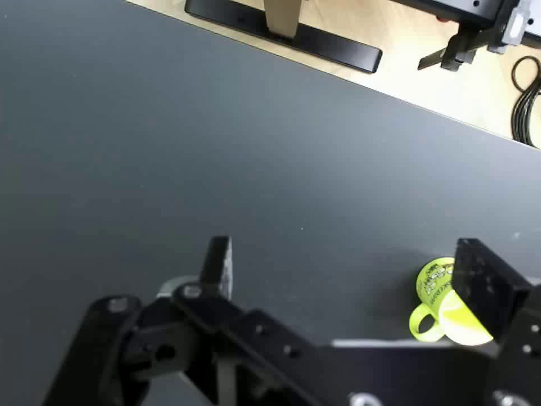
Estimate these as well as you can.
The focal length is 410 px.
[request] Does the gap between the lens and the spot at pixel (426, 295) exceed 50 in? (Y/N)
[reply] N.
[request] How far is the spot at pixel (252, 387) from the spot at pixel (488, 98), in inches? Round it.
[reply] Going straight from the spot at pixel (252, 387) to the spot at pixel (488, 98) covers 56 in.
[request] Work out how far the spot at pixel (91, 379) is from the spot at pixel (529, 362). Measure in inches. Round it.
[reply] The straight-line distance between the spot at pixel (91, 379) and the spot at pixel (529, 362) is 3 in.
[request] How far is the spot at pixel (439, 129) from me, looking through this camera, in inches? Round it.
[reply] From where the picture was taken, the spot at pixel (439, 129) is about 22 in away.
[request] Please give distance of the spot at pixel (439, 129) from the spot at pixel (389, 352). Measure in inches. Round it.
[reply] The spot at pixel (439, 129) and the spot at pixel (389, 352) are 21 in apart.
[request] How far away from the viewer does the spot at pixel (529, 362) sit, in inches? Round it.
[reply] The range from the camera to the spot at pixel (529, 362) is 3 in.
